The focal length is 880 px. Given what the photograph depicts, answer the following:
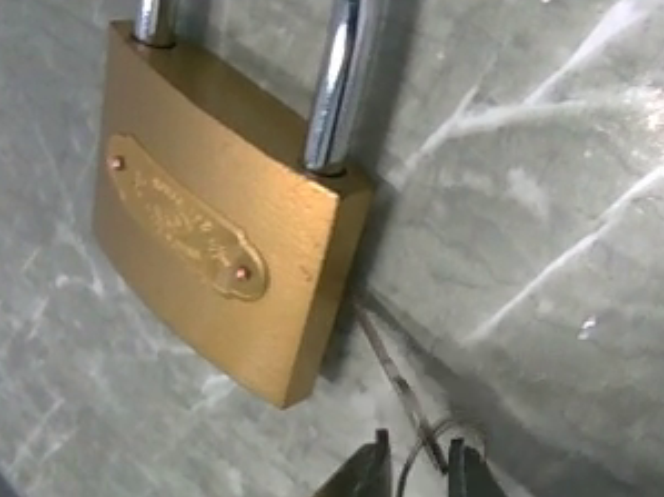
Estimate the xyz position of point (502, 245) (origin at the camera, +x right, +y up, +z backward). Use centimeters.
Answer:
(2.8, 0.1, -14.1)

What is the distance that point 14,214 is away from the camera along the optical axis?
26.2cm

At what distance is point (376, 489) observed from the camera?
0.124 metres

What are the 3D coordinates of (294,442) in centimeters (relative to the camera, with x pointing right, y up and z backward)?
(-0.8, -4.4, -19.5)

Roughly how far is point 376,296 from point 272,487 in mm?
67

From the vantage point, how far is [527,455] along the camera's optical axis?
0.148 metres

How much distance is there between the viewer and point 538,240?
0.136 meters

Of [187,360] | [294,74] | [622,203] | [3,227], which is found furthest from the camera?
[3,227]

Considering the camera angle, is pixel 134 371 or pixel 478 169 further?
pixel 134 371

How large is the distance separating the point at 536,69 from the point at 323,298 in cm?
5.6

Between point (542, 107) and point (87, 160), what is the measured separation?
13.1 centimetres

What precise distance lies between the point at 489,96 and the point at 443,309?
0.039 meters

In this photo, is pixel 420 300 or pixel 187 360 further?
pixel 187 360

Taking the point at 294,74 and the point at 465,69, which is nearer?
the point at 465,69

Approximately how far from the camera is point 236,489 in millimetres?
217

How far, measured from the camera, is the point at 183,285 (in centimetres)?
17.8

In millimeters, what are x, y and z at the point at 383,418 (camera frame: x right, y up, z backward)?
(10, -34, -172)

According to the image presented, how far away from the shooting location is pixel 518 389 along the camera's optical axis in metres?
0.146

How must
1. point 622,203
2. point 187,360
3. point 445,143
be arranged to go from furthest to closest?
point 187,360 → point 445,143 → point 622,203

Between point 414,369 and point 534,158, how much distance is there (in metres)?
0.049

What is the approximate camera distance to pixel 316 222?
0.496 feet

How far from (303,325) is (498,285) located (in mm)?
38

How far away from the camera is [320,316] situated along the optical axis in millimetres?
163
